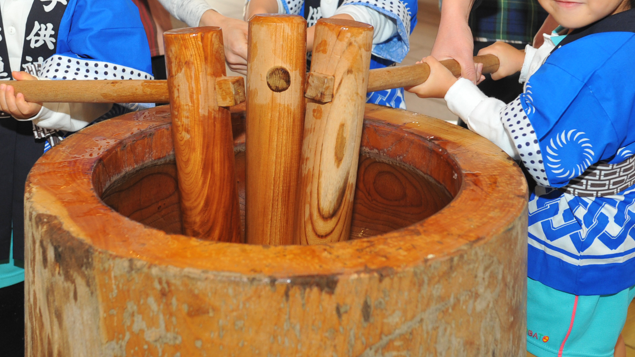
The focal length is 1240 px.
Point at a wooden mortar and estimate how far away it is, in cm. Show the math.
Pixel: (278, 307)
Endpoints: (30, 307), (522, 302)
Apparent size = sqrt((522 - 30)**2 + (307 - 302)**2) = 492 px
True size ~ 50.0 cm
Distance = focal length * true size / apparent size = 1240 * 50.0 / 492 = 126.0 cm
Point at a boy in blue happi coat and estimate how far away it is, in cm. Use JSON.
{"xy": [6, 41], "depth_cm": 178.0}
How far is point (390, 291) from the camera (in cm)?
122.9
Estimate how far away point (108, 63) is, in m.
1.745
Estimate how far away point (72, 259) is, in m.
1.265
